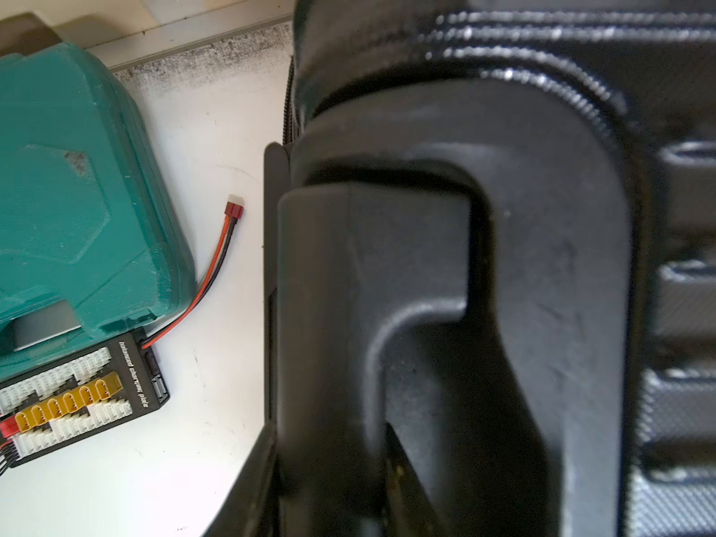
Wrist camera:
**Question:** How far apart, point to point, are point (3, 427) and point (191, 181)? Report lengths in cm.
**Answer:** 24.2 cm

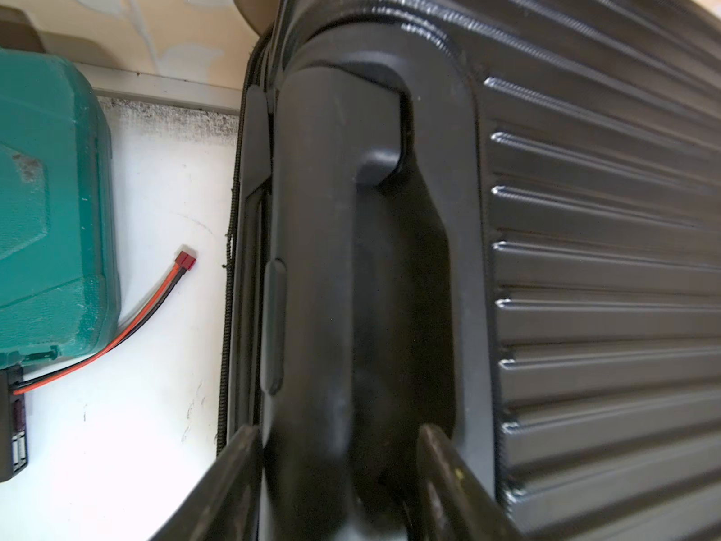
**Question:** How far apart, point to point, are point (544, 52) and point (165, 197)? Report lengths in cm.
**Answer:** 28.0 cm

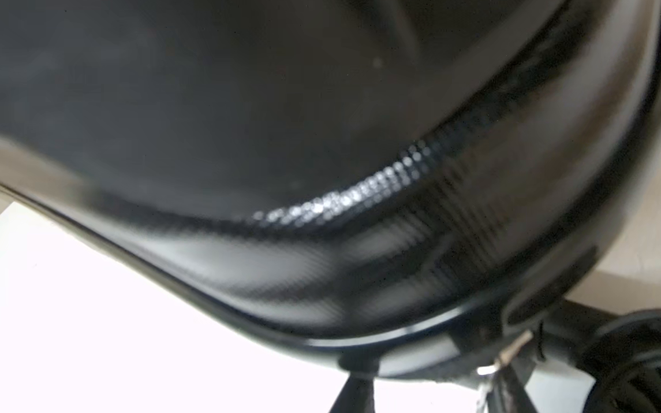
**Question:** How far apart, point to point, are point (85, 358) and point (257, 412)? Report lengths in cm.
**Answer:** 16.8 cm

